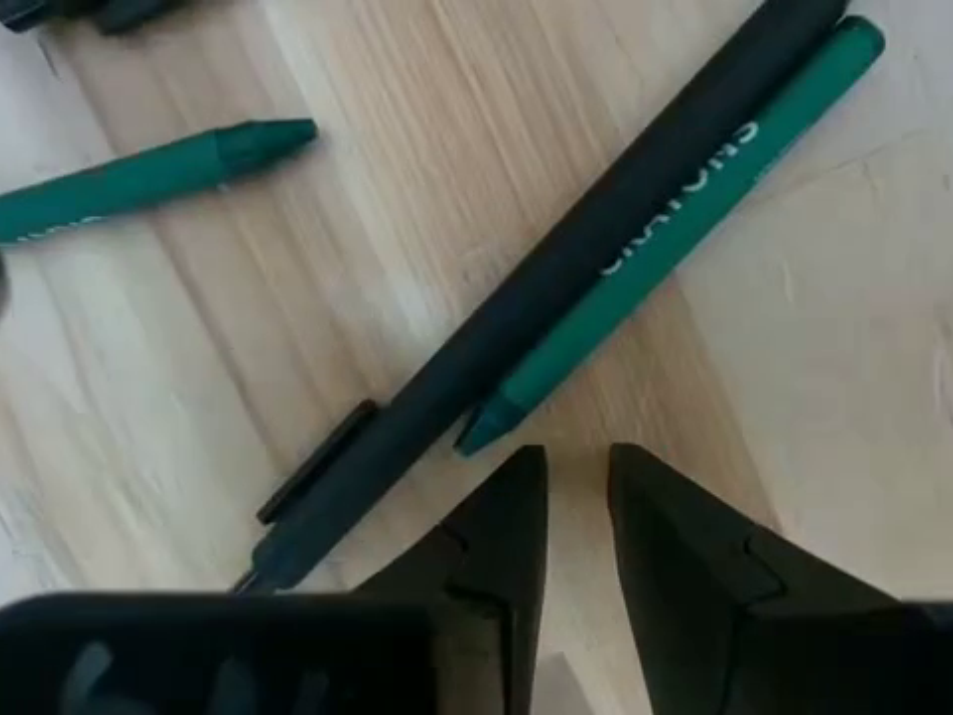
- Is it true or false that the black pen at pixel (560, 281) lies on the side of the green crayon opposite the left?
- True.
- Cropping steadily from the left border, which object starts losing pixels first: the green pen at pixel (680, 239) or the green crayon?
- The green crayon.
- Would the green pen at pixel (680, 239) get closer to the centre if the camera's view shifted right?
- Yes.
